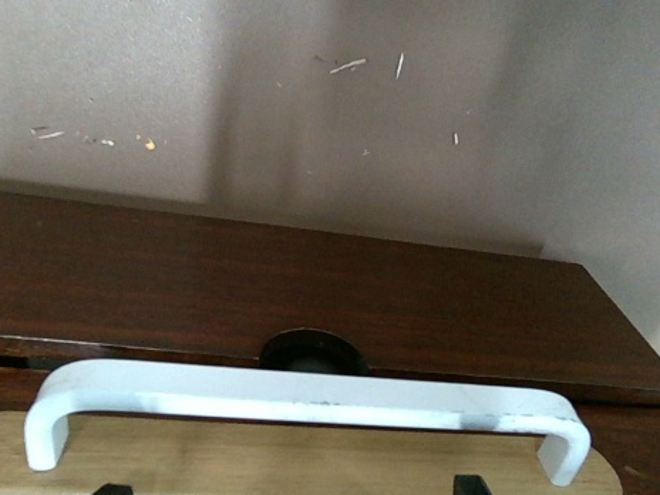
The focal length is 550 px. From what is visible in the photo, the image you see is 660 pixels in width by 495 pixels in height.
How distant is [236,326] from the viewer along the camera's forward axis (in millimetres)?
204

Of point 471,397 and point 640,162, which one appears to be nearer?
point 471,397

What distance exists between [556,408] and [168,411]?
0.359 feet

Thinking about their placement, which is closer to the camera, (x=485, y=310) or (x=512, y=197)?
(x=485, y=310)

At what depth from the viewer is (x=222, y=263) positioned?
241 mm

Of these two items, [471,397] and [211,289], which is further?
[211,289]

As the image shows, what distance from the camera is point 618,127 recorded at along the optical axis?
0.285m

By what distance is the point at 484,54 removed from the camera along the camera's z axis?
0.260 metres

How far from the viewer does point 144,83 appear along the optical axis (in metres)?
0.251

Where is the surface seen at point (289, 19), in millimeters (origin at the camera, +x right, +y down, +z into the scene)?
(-18, -99, 244)

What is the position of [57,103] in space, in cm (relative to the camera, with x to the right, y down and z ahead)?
(-12.3, -6.5, 25.2)

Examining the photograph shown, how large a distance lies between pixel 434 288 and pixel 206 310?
107mm

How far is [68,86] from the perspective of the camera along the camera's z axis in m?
0.249

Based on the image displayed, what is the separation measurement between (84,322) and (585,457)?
16.8 cm

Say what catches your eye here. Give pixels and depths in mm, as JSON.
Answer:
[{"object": "white handle", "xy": [295, 404], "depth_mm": 138}]

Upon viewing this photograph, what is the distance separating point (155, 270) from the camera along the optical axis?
0.739ft

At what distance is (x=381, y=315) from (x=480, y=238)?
4.28 inches

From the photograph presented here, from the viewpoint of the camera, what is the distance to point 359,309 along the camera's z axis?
0.751 ft
